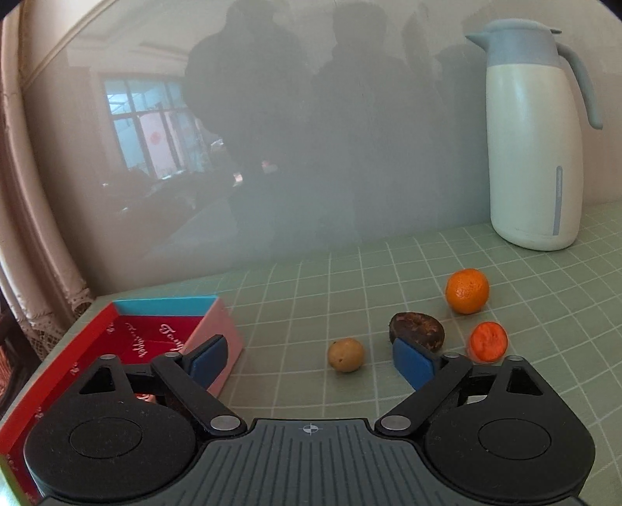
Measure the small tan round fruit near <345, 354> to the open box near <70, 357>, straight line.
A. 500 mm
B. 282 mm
B

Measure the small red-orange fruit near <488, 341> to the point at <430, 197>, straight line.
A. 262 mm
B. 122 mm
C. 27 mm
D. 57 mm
A

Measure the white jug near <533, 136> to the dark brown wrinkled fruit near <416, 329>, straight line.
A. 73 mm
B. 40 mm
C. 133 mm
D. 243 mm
D

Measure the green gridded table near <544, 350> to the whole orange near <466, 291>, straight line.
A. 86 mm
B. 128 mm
A

